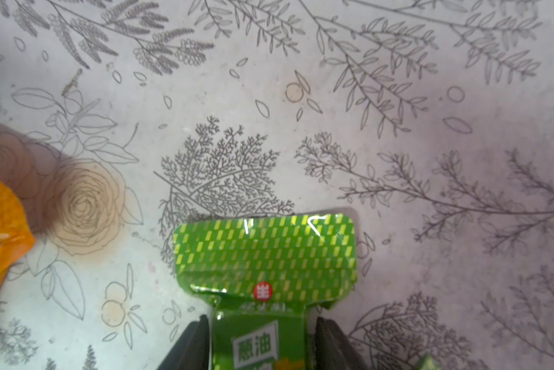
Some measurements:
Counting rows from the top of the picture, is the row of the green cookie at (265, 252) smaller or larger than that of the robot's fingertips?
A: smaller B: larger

A

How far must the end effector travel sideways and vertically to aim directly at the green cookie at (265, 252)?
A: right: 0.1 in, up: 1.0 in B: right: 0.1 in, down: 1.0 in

A

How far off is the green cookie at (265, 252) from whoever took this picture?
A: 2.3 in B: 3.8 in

B

